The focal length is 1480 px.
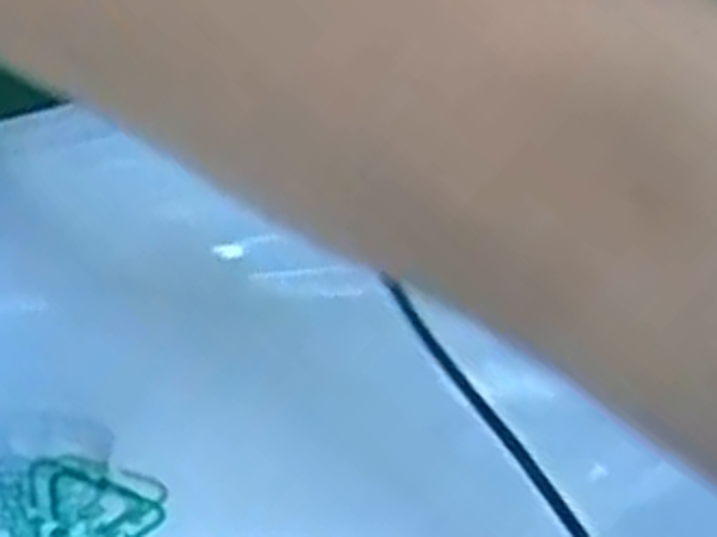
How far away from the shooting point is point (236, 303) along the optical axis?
41.0 cm

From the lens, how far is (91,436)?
38.3 centimetres

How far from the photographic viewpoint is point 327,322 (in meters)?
0.405

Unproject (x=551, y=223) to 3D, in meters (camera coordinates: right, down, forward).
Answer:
(0.037, -0.009, 0.298)

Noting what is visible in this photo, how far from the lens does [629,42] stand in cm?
29.4

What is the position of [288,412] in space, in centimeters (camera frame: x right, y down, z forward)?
(-1.9, 3.8, 39.5)

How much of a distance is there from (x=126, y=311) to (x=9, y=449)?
5.4 cm

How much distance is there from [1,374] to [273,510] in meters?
0.080

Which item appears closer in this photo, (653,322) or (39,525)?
(653,322)

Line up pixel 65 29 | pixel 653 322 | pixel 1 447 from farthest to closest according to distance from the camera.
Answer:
pixel 1 447
pixel 65 29
pixel 653 322

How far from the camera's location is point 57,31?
34.3 cm

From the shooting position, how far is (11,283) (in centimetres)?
41.0

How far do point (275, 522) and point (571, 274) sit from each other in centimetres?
12.2

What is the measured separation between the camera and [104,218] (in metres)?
0.428

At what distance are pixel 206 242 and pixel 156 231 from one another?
0.016 metres

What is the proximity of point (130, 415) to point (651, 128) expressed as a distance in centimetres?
16.5

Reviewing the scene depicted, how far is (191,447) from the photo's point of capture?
0.386 meters

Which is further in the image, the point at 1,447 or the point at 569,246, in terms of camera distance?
the point at 1,447

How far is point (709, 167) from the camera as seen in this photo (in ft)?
0.931

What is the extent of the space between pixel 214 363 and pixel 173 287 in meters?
0.028

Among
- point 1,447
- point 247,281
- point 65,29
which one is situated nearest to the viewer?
point 65,29

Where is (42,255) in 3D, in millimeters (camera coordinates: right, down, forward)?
(-90, -3, 420)
